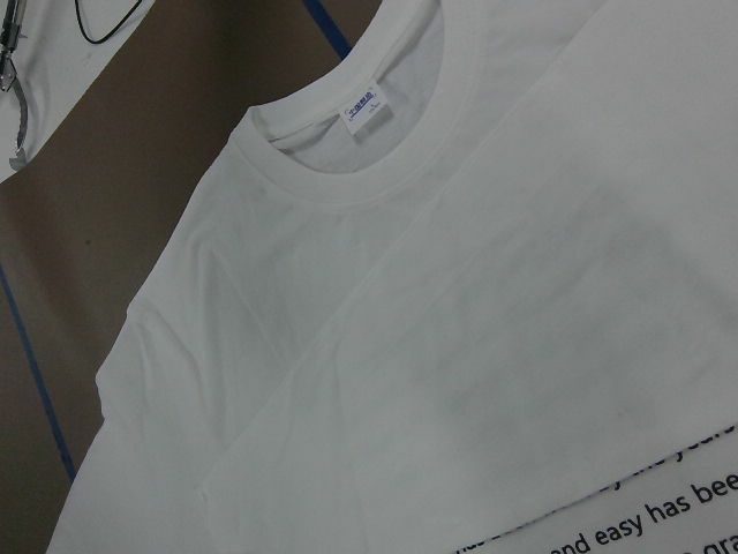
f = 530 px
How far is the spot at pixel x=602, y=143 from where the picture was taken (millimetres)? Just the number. 275
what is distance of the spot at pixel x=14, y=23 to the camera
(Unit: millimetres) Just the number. 656
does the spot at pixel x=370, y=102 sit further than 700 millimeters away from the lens no
